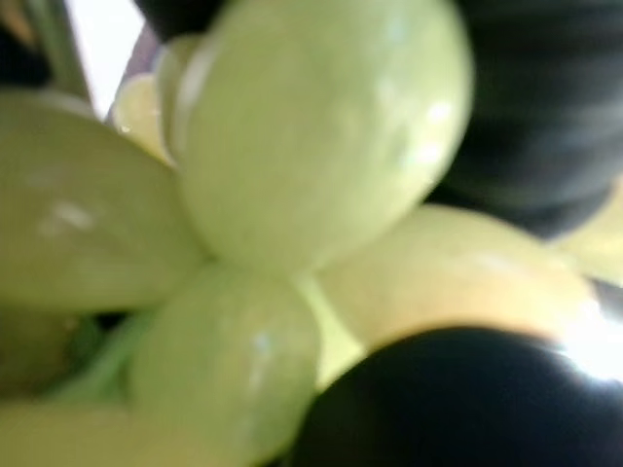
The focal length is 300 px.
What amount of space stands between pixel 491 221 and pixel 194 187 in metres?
0.06

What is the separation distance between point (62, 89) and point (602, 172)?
0.441 feet

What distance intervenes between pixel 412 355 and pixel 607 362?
6.5 centimetres

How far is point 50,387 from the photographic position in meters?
0.05

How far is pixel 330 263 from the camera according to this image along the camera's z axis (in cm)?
6.5

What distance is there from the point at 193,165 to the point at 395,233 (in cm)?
4.1

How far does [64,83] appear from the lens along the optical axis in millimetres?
87

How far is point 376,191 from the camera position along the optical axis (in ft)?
0.17

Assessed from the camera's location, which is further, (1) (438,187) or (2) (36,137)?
(1) (438,187)

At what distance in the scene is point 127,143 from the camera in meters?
0.05

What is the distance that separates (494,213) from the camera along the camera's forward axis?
6.4cm

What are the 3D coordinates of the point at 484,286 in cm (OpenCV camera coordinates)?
(2.9, 0.6, 5.3)

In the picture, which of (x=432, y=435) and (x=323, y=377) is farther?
(x=323, y=377)

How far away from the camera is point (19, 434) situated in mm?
37

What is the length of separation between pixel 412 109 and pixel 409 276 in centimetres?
3.1

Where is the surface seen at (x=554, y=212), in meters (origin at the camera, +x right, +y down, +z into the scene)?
(0.045, -0.007, 0.058)

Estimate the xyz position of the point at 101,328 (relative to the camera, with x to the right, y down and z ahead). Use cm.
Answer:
(-4.3, 1.6, 6.2)

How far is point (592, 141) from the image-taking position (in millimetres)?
60

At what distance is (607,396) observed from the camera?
0.118ft

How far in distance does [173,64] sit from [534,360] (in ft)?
0.25

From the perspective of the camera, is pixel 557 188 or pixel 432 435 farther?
pixel 557 188
